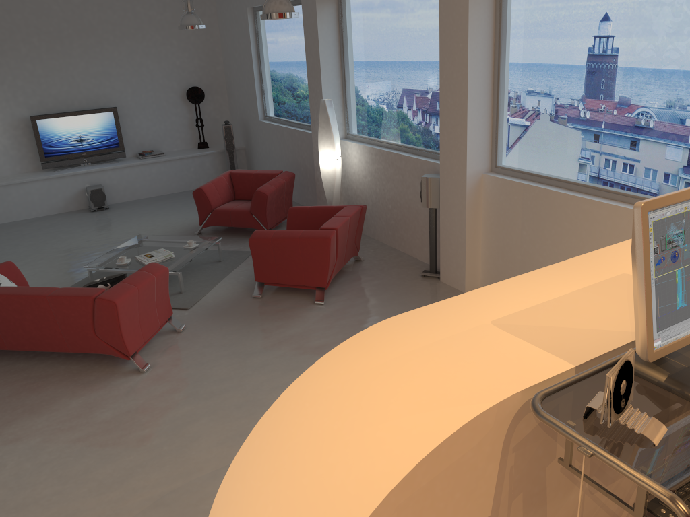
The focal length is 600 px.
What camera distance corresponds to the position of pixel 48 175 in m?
9.72

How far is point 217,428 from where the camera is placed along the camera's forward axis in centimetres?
420

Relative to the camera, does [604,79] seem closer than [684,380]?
No

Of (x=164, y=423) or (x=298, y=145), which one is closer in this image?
(x=164, y=423)

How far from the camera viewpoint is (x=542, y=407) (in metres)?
1.35

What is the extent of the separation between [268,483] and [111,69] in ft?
33.8

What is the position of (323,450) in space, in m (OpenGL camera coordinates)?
(-0.05, -0.47, -1.45)

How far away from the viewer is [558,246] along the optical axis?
510cm

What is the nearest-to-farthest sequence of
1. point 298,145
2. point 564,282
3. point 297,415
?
point 297,415, point 564,282, point 298,145

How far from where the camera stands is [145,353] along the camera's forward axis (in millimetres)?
5281

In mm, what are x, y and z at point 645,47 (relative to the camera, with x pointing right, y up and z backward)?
(2097, 1473, -4166)

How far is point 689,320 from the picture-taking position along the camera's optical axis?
53.8 inches

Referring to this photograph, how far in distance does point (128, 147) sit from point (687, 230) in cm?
1072

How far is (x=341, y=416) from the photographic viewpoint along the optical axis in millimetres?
1497

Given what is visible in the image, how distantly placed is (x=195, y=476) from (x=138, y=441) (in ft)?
2.01

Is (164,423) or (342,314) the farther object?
(342,314)

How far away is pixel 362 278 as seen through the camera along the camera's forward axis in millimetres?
6576

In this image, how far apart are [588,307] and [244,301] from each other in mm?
4765

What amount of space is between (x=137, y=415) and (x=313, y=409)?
10.8 ft

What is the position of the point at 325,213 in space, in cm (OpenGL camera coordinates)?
(-22, 51, -675)

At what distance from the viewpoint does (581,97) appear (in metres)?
4.71

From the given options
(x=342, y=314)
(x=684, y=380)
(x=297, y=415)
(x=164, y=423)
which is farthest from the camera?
(x=342, y=314)

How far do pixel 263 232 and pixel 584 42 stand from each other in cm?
338
